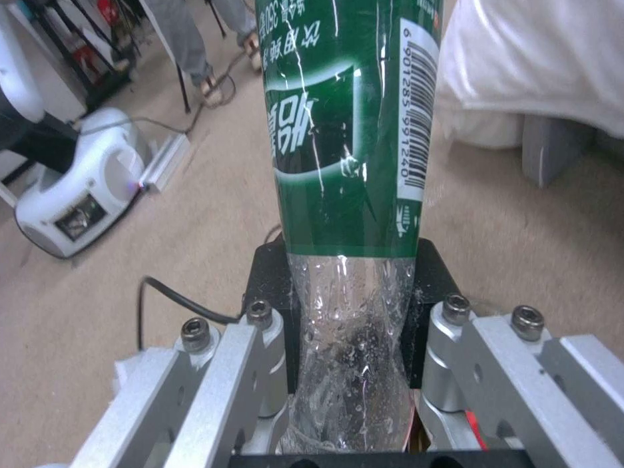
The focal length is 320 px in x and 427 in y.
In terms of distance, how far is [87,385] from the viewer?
3.182 ft

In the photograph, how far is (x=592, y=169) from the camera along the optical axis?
686mm

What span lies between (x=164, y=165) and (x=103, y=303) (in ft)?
1.605

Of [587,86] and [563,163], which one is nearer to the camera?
[587,86]

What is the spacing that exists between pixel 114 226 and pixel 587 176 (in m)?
1.625

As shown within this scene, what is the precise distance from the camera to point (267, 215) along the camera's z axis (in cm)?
101.5

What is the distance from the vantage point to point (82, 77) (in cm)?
223.8

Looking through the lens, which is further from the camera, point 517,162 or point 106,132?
point 106,132

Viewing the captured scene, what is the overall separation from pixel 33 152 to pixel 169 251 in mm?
636

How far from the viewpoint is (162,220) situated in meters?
1.255

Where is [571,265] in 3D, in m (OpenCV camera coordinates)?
(0.496, 0.045, 0.610)

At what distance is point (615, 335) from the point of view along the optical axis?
53.0 cm

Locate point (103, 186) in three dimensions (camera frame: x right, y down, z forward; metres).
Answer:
(-0.837, -0.142, 1.277)

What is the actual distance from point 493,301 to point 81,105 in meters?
2.583

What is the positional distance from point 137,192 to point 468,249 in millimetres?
1316

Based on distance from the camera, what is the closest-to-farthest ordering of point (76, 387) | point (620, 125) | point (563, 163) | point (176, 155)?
point (620, 125) < point (563, 163) < point (76, 387) < point (176, 155)

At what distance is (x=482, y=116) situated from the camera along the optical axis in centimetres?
74.8

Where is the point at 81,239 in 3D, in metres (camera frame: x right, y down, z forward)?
(-0.970, 0.017, 1.336)

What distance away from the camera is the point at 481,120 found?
0.757m

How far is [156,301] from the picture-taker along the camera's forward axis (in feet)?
3.372

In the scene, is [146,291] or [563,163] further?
[146,291]

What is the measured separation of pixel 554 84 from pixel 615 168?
0.270m

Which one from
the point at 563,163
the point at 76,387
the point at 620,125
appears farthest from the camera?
the point at 76,387
